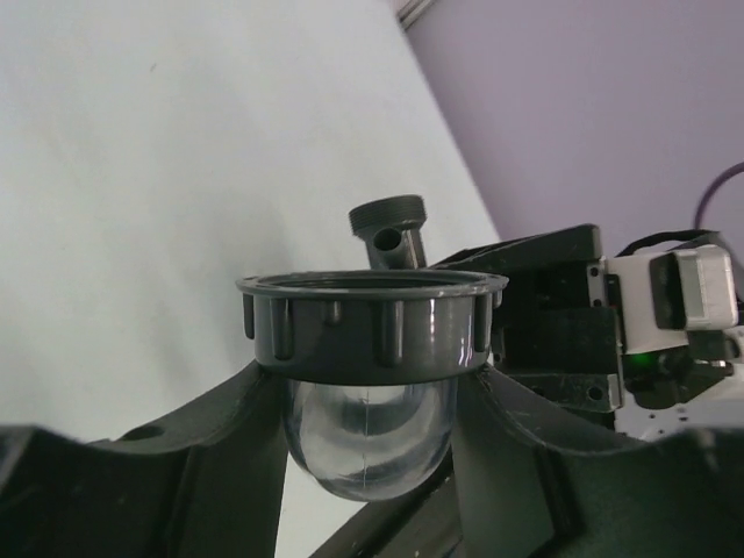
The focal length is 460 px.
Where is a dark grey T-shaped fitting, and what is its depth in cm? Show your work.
Pixel: (388, 223)
Opposite edges: (353, 232), (420, 232)
Size in the image = 420 − 353 = 67 px
True size ≈ 4.7 cm
Depth = focal length × true size / size in the image = 460 × 4.7 / 67 = 32.3 cm
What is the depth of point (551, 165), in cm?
81.2
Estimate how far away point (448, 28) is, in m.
0.874
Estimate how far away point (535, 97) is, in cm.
80.5
